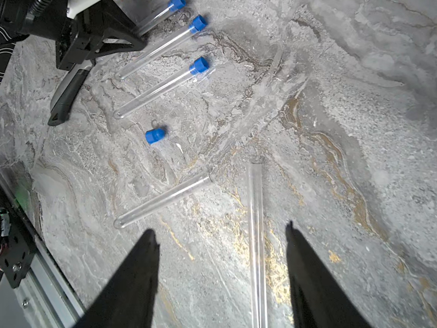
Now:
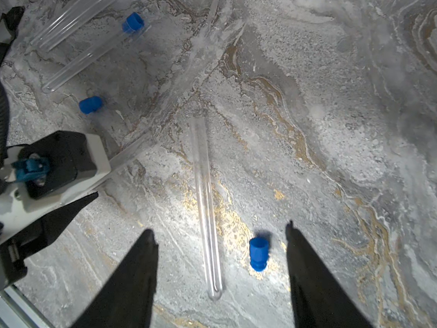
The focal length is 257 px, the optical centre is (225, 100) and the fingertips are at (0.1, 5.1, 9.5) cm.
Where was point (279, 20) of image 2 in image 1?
[344, 79]
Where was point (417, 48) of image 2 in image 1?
out of view
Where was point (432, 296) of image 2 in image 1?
out of view
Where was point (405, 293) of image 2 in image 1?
out of view
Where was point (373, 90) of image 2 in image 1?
out of view
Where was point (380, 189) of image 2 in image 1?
out of view
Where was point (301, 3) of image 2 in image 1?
[368, 64]
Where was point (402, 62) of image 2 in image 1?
out of view
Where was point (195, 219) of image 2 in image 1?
[244, 264]
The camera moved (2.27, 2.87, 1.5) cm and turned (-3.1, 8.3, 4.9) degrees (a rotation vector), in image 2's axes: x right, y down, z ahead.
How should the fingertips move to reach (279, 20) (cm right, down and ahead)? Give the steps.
Same point in image 1: (344, 79)
Lens distortion: small, but non-square pixels can throw off triangulation
Depth: about 23.4 cm
Right of the camera: about 5.0 cm
Down from the camera: about -6.8 cm
Offset = (right, down, depth) - fingertips = (5.0, -6.8, 23.4) - (0.1, 5.1, 9.5) = (4.9, -11.9, 13.9) cm
Between the fingers? no
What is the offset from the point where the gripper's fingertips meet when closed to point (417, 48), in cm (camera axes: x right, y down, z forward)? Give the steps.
Same point in image 1: out of view, so can't triangulate
Depth: about 19.4 cm
Right of the camera: about 14.6 cm
Down from the camera: about -3.6 cm
Offset = (right, down, depth) - fingertips = (14.6, -3.6, 19.4) - (0.1, 5.1, 9.5) = (14.5, -8.7, 9.9) cm
Between the fingers? no
